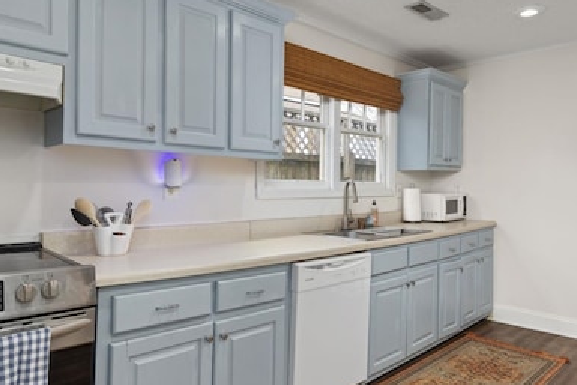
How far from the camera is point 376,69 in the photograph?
3.92m

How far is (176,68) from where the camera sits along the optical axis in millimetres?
2160

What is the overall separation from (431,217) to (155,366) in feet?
9.74

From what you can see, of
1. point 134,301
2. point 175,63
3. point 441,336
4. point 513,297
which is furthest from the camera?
point 513,297

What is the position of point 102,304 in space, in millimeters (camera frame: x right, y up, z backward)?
(-669, -405, -1651)

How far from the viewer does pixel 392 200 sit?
13.4 feet

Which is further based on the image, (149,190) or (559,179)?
(559,179)

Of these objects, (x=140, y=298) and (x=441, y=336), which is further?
(x=441, y=336)

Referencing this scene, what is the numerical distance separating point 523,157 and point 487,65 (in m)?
0.95

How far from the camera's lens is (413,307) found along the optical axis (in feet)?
10.1

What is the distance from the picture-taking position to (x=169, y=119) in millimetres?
2150

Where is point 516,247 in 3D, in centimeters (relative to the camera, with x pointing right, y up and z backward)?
(211, -50, -406)

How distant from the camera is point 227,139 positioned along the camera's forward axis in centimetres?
239

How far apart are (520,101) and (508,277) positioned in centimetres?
163

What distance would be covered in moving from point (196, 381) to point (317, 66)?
223 cm

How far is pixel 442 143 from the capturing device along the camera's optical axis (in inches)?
162

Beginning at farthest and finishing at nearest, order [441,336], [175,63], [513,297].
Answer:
[513,297], [441,336], [175,63]

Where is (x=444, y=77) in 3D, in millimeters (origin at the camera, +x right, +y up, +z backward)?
(1435, 1057, -4055)

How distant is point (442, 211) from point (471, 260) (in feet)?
1.66

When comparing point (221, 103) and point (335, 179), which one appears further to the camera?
point (335, 179)

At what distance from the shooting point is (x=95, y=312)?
1625 millimetres

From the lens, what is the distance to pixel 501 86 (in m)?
4.14

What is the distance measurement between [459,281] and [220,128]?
2392 millimetres
